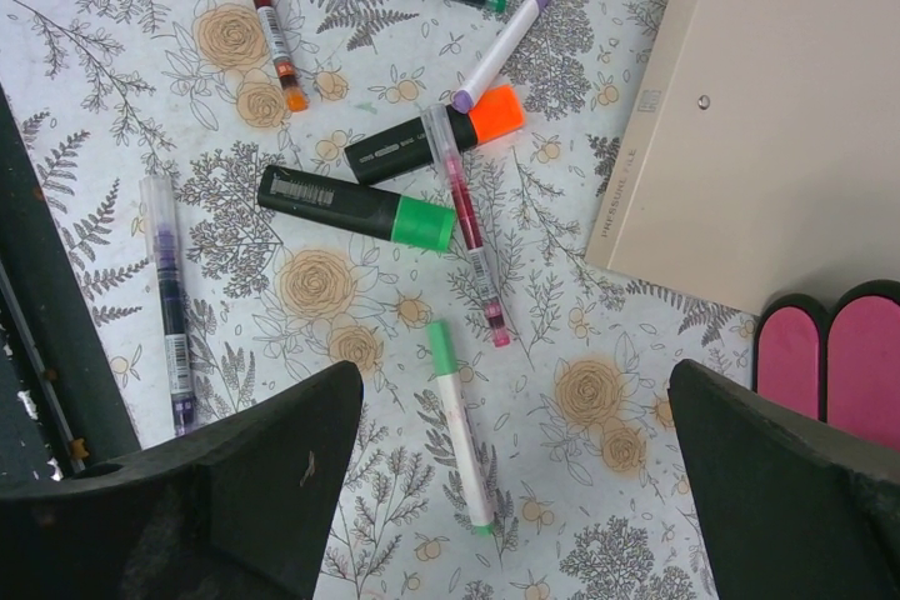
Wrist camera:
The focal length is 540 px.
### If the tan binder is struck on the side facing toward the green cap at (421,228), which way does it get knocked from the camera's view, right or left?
right

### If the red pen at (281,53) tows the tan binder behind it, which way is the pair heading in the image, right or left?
left

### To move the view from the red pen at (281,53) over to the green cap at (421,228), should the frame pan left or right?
right

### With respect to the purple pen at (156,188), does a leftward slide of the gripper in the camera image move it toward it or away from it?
toward it

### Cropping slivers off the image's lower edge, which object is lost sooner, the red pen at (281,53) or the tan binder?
the tan binder

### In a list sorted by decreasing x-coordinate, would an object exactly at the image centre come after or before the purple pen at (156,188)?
before

